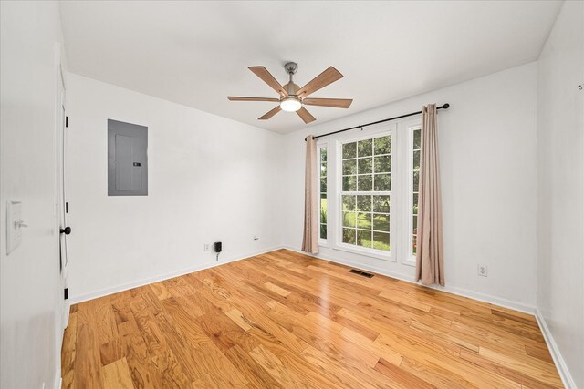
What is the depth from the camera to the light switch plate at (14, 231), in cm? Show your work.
Edges: (12, 201), (11, 252)
True size parallel to the image plane: about 13.1 cm
Size in pixels = sqrt((12 - 11)^2 + (252 - 201)^2) = 51 px
Focal length: about 220 px
Distance from the camera = focal length * true size / size in pixels = 220 * 13.1 / 51 = 56.5 cm
